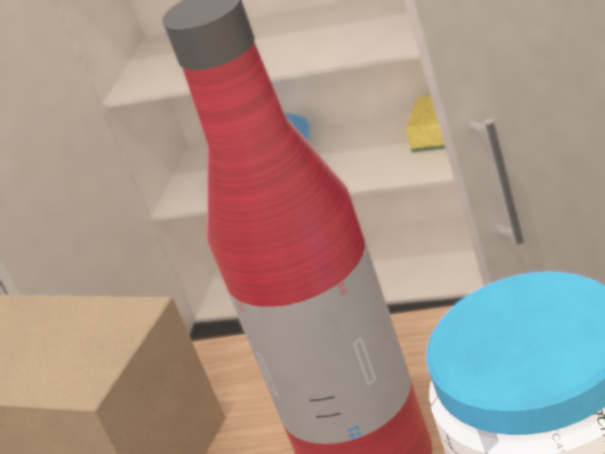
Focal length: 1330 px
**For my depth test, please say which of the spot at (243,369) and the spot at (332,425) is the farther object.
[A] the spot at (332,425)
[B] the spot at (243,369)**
[B]

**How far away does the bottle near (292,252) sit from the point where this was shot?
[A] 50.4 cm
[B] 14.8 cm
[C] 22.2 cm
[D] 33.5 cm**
[A]

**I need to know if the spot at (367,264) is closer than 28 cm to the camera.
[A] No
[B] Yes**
[A]

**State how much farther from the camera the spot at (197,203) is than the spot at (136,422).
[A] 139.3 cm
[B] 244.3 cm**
[A]

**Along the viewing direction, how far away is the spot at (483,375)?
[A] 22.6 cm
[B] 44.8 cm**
[B]

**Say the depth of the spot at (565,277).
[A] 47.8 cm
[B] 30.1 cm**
[A]

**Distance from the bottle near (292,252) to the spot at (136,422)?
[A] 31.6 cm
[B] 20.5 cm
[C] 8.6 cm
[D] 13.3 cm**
[D]

